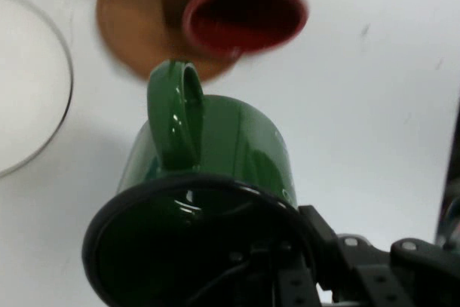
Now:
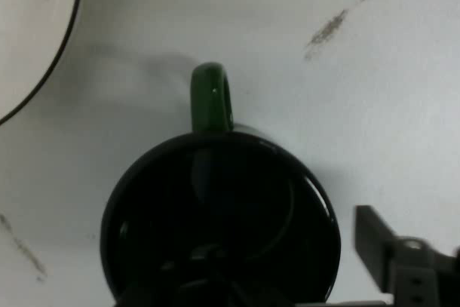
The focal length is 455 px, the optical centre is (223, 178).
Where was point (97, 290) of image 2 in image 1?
[23, 293]
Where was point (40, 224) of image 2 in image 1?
out of view
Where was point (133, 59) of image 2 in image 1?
[83, 151]
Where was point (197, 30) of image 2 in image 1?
[122, 141]
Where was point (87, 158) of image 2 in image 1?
[40, 203]
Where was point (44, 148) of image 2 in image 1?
[15, 193]
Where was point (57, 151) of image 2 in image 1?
[23, 196]
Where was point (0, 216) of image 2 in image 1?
out of view
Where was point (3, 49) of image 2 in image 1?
[9, 134]
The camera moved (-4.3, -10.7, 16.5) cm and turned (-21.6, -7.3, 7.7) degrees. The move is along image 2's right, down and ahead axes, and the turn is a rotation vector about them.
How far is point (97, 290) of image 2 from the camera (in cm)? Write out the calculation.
In image 1: (23, 293)
Lens distortion: small
Without the rotation = (23, 293) rotated by (21.6, 7.3, -7.7) degrees = (99, 138)
Parallax in y = 138 − 290 = -152 px
Pixels from centre = 138 − 178 = -40 px
Depth = (focal length × move down − pixels from centre × move ahead) / parallax = (455 × (-10.7) − (-40) × 16.5) / (-152) = (-4868.5 − (-660)) / (-152) = -4208.5 / (-152) = 27.7 cm
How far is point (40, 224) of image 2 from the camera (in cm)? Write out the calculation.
In image 1: out of view, so can't triangulate
Estimated depth ≈ 26.6 cm
